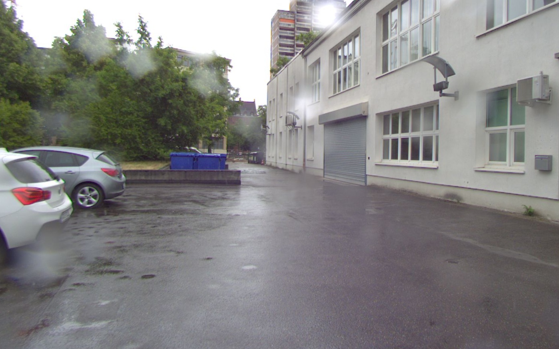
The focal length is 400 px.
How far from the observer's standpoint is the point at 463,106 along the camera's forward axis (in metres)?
11.4

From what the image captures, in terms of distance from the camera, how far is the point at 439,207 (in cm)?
1043

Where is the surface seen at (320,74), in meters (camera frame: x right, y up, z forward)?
(2.64, 6.13, 24.90)

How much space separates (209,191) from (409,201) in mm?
7048

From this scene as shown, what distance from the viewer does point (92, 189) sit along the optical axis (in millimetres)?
10192

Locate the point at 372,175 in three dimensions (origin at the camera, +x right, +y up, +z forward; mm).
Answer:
(4189, -21, 17672)

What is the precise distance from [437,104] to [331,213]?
6.36 m

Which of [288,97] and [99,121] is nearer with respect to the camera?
[99,121]

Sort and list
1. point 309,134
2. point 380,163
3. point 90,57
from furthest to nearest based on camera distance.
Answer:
point 90,57, point 309,134, point 380,163

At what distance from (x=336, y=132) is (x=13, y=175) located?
18.3 meters

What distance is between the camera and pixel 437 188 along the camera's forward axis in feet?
42.0

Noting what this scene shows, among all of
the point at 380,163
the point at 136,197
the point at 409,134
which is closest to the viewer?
the point at 136,197

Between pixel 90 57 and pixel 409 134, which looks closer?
pixel 409 134

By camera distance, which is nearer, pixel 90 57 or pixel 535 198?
pixel 535 198

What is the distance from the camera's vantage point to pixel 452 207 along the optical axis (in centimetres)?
1028

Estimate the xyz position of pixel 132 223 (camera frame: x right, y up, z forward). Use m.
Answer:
(-2.96, -0.95, 8.30)

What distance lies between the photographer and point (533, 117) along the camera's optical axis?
29.2ft

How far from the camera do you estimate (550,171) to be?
8.50 m

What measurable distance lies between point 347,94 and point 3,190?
17.3 metres

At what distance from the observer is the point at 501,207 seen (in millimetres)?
9956

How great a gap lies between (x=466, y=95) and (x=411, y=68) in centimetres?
337

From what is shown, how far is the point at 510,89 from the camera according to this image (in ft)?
32.5

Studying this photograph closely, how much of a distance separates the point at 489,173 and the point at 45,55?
47756mm
